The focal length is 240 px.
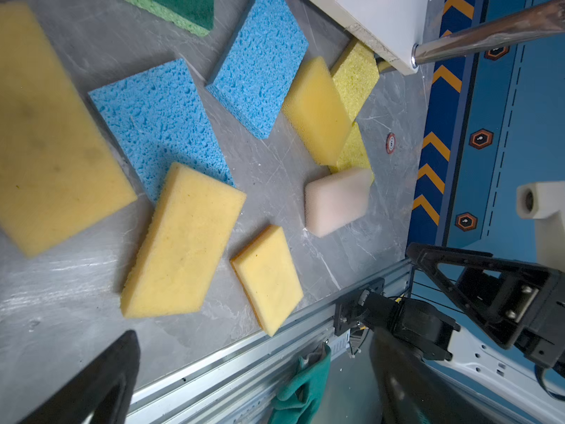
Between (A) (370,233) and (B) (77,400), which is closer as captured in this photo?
(B) (77,400)

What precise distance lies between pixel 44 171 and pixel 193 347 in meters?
0.20

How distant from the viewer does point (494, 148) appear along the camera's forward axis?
63.9 cm

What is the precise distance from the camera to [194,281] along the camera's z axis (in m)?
0.20

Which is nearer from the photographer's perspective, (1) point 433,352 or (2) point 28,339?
(2) point 28,339

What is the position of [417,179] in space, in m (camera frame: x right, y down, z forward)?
(0.390, -0.089, 0.747)

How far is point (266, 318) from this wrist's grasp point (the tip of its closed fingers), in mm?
211

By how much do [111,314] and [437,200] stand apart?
78.8 cm

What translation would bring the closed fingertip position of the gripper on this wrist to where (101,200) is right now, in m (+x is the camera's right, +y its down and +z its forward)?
(-0.110, -0.056, 0.053)

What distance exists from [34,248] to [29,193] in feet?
0.10

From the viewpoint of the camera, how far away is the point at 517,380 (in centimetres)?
39.4

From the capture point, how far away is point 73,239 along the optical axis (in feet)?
0.51

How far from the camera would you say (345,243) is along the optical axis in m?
0.45

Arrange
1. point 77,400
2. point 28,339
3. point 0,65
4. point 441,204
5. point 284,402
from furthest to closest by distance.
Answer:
point 441,204
point 284,402
point 28,339
point 0,65
point 77,400

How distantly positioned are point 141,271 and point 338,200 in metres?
0.26

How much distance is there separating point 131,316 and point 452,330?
473 millimetres

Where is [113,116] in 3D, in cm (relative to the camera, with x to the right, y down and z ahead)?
(-11.6, -6.1, 14.9)

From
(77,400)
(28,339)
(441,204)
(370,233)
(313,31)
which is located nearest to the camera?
(77,400)

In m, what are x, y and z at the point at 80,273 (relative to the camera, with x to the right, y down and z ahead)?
(-0.151, 0.043, 0.161)

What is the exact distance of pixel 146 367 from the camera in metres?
0.21

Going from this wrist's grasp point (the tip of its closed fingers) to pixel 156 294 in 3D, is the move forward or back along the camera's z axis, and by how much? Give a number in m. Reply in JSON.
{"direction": "forward", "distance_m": 0.085}

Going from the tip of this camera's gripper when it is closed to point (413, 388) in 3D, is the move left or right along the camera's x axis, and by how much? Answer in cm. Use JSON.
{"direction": "right", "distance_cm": 5.1}

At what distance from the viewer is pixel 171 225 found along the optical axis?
0.17m

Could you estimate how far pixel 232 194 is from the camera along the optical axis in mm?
204

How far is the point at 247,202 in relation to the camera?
26.9 centimetres

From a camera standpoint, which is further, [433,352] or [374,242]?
[374,242]

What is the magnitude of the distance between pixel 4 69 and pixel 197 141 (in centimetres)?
11.6
